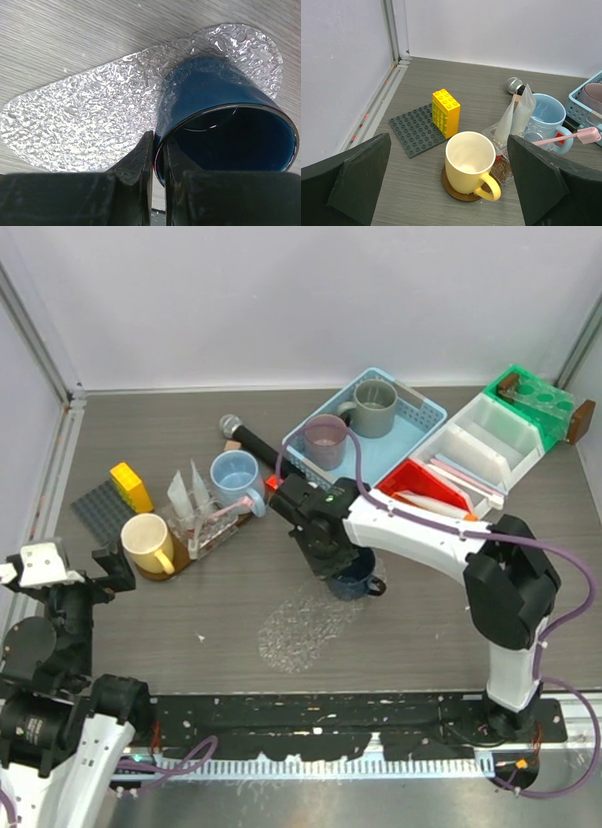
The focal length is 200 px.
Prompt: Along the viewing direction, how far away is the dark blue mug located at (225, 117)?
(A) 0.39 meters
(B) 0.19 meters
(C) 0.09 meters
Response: B

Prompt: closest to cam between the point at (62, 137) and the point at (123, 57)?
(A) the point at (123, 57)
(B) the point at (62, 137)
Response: A

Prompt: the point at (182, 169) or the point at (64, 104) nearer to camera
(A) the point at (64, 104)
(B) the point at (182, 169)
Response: B

